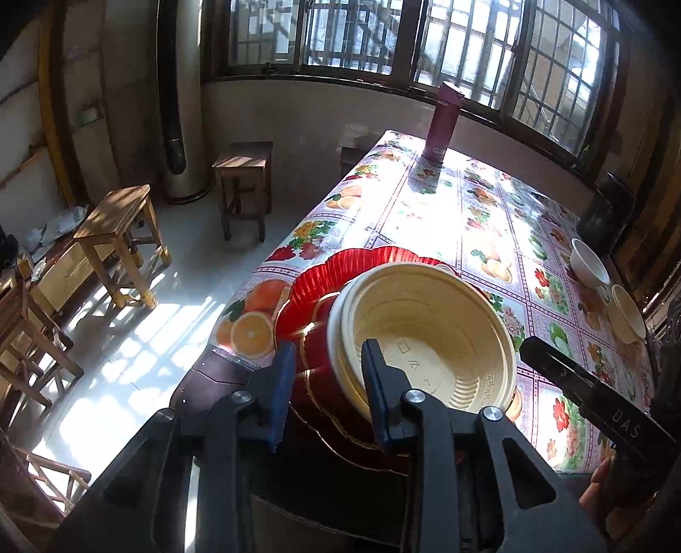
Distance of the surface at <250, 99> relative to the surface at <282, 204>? 0.77m
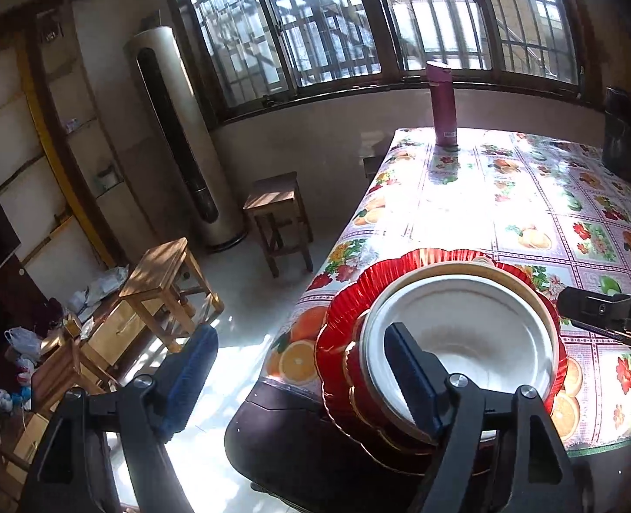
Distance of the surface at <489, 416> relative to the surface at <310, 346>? 0.19m
